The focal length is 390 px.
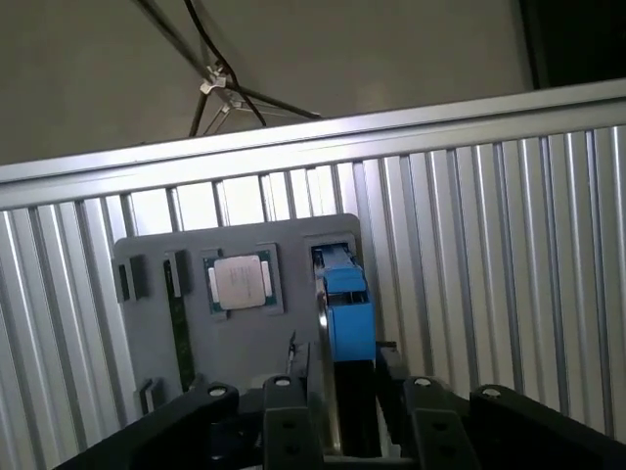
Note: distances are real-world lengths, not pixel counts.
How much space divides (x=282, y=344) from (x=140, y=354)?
121 millimetres

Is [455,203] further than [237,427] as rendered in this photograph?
Yes

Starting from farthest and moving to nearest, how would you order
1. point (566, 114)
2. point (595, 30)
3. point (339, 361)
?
1. point (595, 30)
2. point (566, 114)
3. point (339, 361)

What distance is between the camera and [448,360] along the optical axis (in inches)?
13.30

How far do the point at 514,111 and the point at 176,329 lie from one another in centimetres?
33.2

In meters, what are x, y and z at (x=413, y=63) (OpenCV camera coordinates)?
(0.289, -0.508, 1.105)

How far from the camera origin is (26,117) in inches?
44.05

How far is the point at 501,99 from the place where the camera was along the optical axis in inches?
12.77

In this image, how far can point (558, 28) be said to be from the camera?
3.305 ft

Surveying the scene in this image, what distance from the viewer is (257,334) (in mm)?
326

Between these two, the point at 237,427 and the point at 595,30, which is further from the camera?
the point at 595,30

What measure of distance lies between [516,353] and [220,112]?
3.191ft

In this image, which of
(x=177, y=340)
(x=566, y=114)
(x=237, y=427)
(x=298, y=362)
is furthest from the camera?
(x=566, y=114)

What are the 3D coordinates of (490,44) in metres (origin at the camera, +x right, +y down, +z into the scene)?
(0.513, -0.564, 1.105)

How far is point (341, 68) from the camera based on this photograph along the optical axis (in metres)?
1.103

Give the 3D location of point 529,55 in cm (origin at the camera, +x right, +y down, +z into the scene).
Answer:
(61.7, -52.6, 108.9)

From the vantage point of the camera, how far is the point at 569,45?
1007mm

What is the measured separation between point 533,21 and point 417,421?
126.1 cm

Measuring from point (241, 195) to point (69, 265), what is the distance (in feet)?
0.522

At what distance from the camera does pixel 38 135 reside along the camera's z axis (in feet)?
3.682

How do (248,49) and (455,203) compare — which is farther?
(248,49)

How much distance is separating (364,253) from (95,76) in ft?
3.730

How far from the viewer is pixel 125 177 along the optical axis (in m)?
0.323
